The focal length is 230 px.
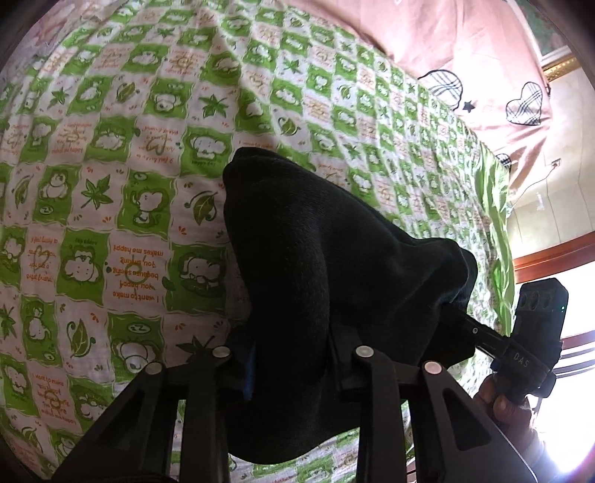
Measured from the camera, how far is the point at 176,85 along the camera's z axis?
0.458 ft

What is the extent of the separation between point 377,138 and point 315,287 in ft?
0.851

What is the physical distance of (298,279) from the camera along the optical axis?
0.095m

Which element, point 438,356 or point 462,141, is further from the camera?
point 462,141

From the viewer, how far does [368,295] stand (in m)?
0.137

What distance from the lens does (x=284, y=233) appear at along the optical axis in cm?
9.9

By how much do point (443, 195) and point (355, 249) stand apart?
0.319 metres

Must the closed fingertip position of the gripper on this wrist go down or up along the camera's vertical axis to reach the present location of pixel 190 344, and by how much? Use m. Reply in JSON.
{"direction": "down", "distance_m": 0.025}

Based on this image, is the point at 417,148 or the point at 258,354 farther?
the point at 417,148

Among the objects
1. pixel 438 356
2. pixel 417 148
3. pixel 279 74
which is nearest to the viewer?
pixel 438 356

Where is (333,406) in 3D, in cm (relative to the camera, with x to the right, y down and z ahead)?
(2.3, 8.9, 10.6)

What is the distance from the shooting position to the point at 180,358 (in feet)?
0.386

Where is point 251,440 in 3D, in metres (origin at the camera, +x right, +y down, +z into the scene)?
(-0.020, 0.094, 0.082)

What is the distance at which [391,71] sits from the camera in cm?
28.1

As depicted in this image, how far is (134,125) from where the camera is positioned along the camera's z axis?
12.5cm

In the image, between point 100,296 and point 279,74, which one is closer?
point 100,296

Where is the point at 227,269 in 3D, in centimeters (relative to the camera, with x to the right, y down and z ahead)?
(-4.3, 1.4, 14.7)

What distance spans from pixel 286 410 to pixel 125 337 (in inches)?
3.99

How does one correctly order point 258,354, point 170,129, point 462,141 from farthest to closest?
point 462,141 → point 170,129 → point 258,354

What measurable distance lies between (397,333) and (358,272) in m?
0.055

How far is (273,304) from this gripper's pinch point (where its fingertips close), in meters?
0.039

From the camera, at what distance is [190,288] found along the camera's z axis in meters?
0.132

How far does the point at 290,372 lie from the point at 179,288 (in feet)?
0.281

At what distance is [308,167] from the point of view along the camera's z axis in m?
0.196

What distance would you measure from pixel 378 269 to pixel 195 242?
0.396 ft

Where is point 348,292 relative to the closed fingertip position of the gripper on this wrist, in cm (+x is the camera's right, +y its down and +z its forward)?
(3.3, -0.9, 0.2)

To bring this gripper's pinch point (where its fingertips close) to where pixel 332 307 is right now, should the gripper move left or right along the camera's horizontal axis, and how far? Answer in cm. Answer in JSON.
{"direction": "right", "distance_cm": 2.3}
